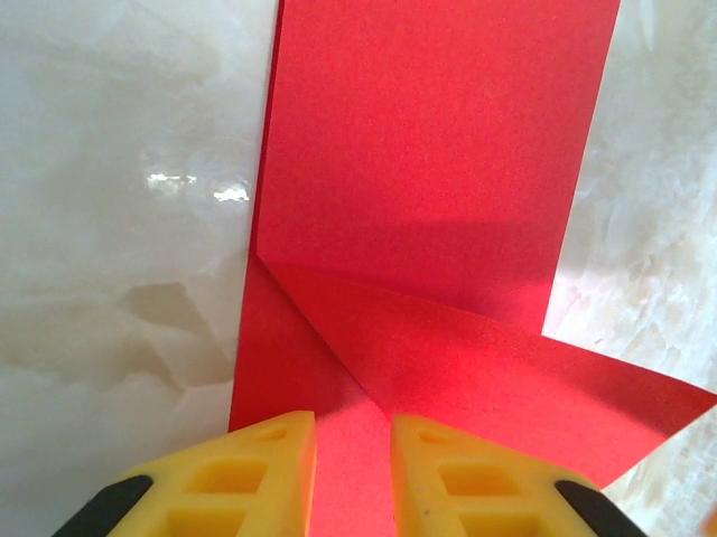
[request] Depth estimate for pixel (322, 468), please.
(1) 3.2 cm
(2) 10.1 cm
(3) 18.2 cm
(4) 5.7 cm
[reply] (2)
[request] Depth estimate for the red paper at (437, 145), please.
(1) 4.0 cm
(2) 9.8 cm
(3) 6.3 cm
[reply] (2)
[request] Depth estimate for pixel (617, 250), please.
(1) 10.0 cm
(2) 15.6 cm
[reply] (2)
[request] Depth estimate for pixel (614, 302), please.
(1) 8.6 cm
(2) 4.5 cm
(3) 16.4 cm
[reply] (3)
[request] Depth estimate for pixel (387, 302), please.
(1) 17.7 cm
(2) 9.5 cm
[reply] (2)
